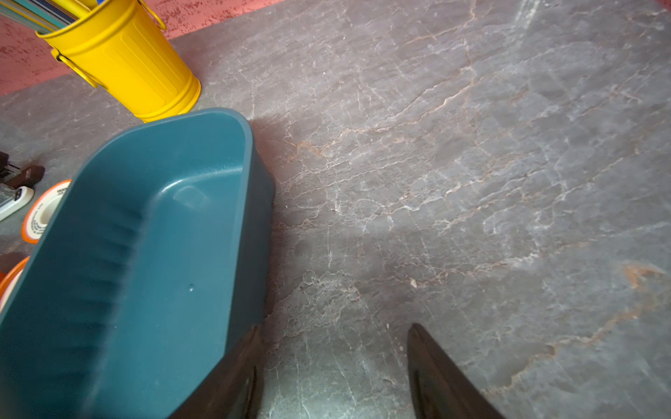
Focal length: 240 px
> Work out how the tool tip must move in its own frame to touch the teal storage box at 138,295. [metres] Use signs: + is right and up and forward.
[-0.171, -0.071, 0.088]
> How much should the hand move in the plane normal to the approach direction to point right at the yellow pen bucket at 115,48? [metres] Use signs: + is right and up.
[-0.220, 0.114]
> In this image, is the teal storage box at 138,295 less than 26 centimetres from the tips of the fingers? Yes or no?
yes
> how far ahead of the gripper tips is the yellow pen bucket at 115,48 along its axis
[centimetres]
21.3
